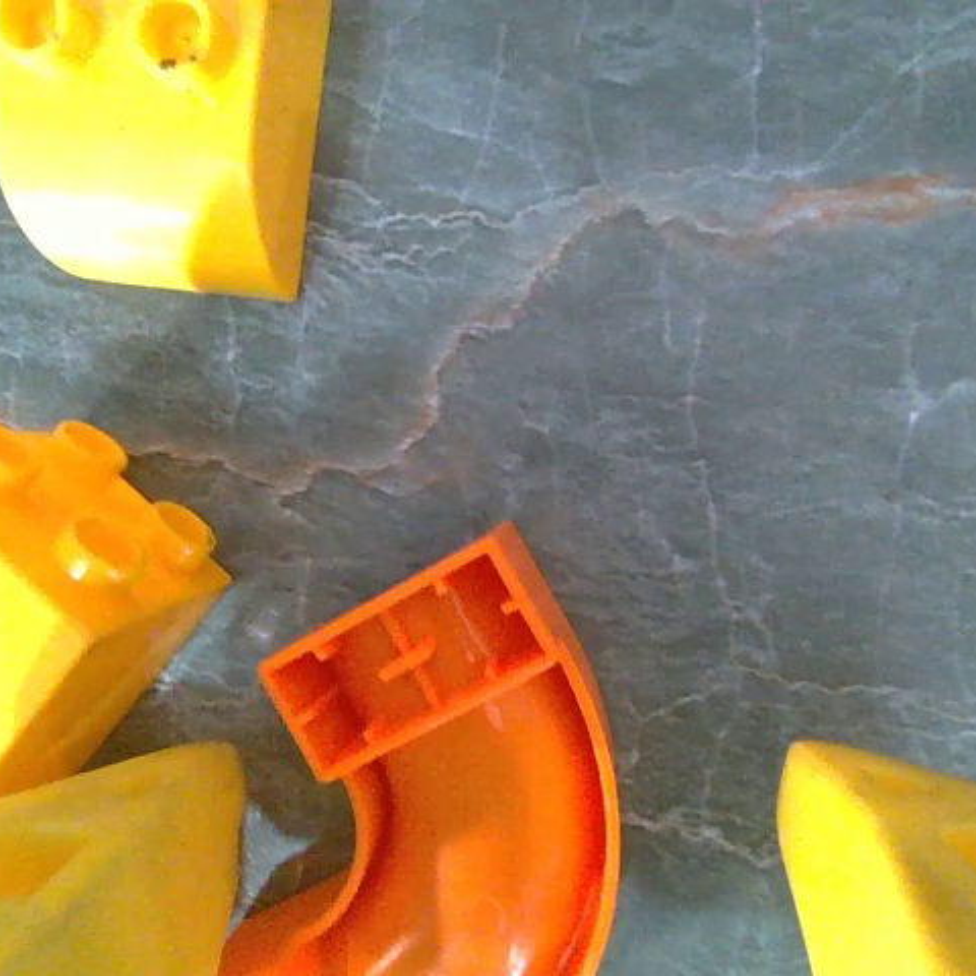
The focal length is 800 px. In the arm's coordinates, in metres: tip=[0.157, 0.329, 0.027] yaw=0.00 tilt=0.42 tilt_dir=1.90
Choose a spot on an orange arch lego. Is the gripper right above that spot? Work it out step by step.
Orange arch lego: pixel (462, 783)
Spot straight below the gripper: (521, 757)
Offset right in the image ≈ -0.007 m
Offset up in the image ≈ -0.004 m
Image right, in the arm's axes = (cos(yaw), sin(yaw)) = (cos(0.00), sin(0.00)) = (1.000, 0.000)
Image up, in the arm's axes = (-sin(yaw), cos(yaw)) = (0.000, 1.000)
Move = offset right × image right + offset up × image up = -0.007 × (1.000, 0.000) + (-0.004) × (0.000, 1.000) = (-0.007, -0.004) m
Target = tip + move = (0.157, 0.329) + (-0.007, -0.004) = (0.150, 0.325) m
Distance to move = √((-0.007)² + (-0.004)²) = 0.008 m
Lined up (within 0.02 m)? 0.008 < 0.02, so yes
